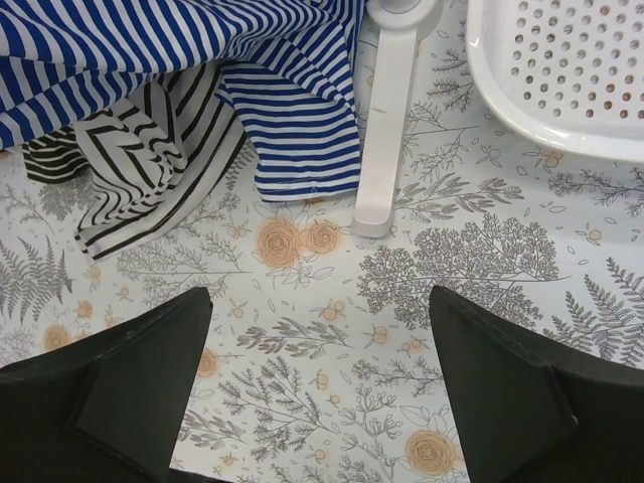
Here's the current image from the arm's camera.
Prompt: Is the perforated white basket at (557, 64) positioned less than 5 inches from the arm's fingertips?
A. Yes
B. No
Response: B. No

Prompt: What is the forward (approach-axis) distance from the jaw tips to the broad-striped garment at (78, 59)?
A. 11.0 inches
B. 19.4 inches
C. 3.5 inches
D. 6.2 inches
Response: C. 3.5 inches

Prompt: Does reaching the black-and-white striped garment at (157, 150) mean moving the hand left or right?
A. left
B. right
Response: A. left

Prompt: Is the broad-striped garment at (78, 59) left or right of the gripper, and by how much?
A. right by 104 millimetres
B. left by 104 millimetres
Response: B. left by 104 millimetres

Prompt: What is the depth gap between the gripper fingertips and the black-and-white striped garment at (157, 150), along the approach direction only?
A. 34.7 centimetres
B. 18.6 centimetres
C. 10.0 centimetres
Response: B. 18.6 centimetres

